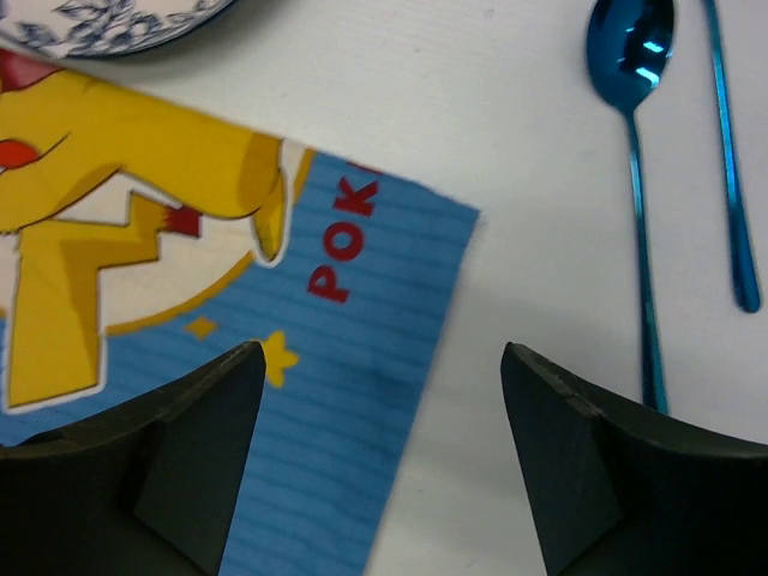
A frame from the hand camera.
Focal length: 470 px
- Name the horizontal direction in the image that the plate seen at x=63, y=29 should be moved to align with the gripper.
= right
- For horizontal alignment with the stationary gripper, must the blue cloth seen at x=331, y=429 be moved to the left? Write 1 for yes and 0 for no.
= 0
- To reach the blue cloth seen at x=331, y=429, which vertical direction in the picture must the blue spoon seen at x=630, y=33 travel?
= down
